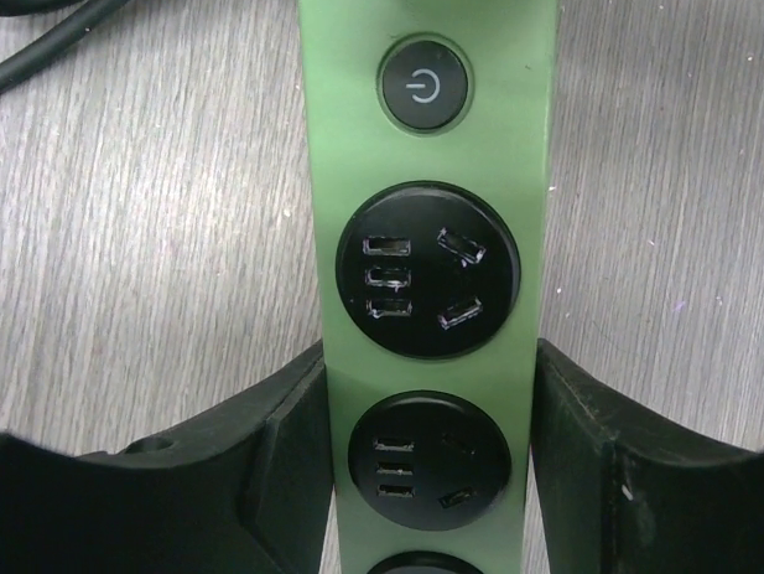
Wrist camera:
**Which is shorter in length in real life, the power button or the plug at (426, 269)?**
power button

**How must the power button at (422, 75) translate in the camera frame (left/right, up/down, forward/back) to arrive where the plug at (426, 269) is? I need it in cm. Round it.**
right by 0, down by 3, forward by 1

